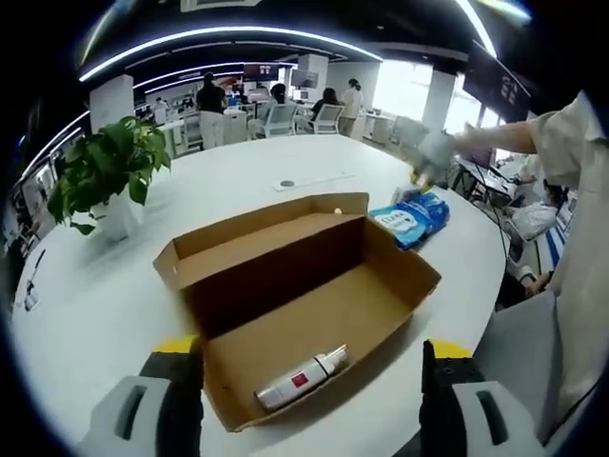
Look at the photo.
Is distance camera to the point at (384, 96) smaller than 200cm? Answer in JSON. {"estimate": false}
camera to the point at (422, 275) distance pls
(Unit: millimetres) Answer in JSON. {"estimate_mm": 250}
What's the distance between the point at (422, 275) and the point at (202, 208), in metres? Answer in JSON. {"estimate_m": 0.486}
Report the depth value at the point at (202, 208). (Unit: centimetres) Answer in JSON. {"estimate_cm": 43.7}
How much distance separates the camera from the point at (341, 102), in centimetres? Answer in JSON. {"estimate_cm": 268.7}
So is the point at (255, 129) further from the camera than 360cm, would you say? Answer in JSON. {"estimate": false}
